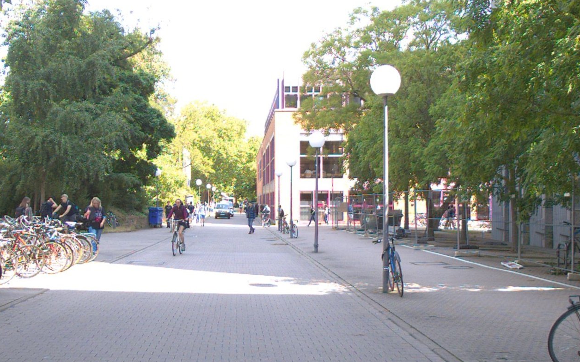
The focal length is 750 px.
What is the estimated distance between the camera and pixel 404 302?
1223 centimetres

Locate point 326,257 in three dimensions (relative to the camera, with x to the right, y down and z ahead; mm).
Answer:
(1119, 2273, 23243)

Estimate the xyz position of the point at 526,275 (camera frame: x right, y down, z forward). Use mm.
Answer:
(5165, 1974, 16527)

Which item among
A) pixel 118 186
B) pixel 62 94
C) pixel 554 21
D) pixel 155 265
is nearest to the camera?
pixel 554 21

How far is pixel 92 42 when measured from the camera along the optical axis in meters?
35.5

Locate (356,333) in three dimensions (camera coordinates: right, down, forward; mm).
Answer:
(835, 1831, 9371)

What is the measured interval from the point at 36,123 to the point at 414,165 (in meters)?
17.7

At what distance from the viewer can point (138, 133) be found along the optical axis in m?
43.5

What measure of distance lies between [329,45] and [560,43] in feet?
108

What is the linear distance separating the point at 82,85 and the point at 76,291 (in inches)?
935

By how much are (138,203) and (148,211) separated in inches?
158

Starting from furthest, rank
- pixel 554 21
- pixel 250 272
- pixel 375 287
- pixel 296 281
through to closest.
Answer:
pixel 250 272
pixel 296 281
pixel 375 287
pixel 554 21

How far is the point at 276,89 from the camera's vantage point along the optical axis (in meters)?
63.5

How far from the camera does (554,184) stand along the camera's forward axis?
13.1 meters

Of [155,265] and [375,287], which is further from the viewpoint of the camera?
[155,265]

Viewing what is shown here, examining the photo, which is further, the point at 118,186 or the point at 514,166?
the point at 118,186

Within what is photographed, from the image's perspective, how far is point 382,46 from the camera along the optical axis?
4396cm

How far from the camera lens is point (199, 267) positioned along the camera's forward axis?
19.2 meters

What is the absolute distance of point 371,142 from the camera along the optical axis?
3604 centimetres

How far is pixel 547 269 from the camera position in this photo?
1779 cm

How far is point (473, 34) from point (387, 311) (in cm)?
629

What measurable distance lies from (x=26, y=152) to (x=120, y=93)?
13.3m

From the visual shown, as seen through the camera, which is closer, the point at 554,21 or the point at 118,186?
the point at 554,21
